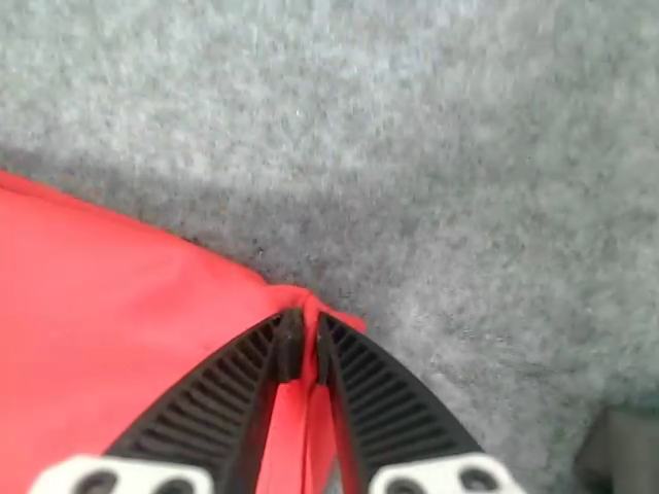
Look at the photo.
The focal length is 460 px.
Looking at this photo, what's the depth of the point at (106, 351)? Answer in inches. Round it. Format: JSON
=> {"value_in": 6}
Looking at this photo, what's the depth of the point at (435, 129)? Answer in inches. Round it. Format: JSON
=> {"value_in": 6}
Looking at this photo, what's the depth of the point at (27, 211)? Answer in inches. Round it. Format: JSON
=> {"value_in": 6}
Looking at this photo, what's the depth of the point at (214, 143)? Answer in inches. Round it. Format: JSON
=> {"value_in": 6}
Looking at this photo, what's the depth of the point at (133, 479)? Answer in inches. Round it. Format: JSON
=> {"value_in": 3}
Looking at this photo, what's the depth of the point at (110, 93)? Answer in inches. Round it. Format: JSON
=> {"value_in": 6}
